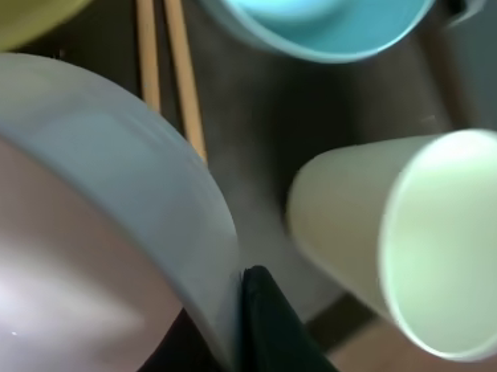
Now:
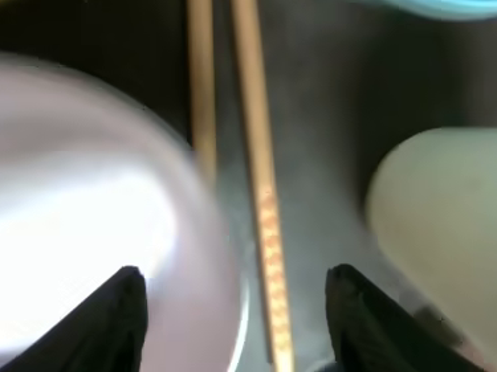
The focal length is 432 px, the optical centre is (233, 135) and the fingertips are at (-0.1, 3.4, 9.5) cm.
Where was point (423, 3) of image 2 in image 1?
[301, 55]
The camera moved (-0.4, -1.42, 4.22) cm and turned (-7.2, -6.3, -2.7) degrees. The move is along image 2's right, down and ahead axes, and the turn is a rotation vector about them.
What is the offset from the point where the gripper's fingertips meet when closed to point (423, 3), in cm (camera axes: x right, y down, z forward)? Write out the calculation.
Match in image 1: (301, 55)
Lens distortion: small
Corrected for the turn = (301, 55) rotated by (7.2, 6.3, 2.7) degrees = (359, -1)
Shift in x = 359 - 423 = -64 px
Pixels from centre = 359 - 233 = 126 px
Depth = (focal length * move right - pixels from centre * move ahead) / shift = (432 * (-0.4) - 126 * 4.22) / (-64) = (-172.8 - 531.72) / (-64) = -704.52 / (-64) = 11.0 cm
Right of the camera = (x - centre x) * depth / focal length = (423 - 233) * 11.0 / 432 = 4.8 cm
Down from the camera = (y - centre y) * depth / focal length = (3 - 135) * 11.0 / 432 = -3.4 cm
Offset = (right, down, depth) - fingertips = (4.8, -3.4, 11.0) - (-0.1, 3.4, 9.5) = (4.9, -6.8, 1.5) cm
Between the fingers? no
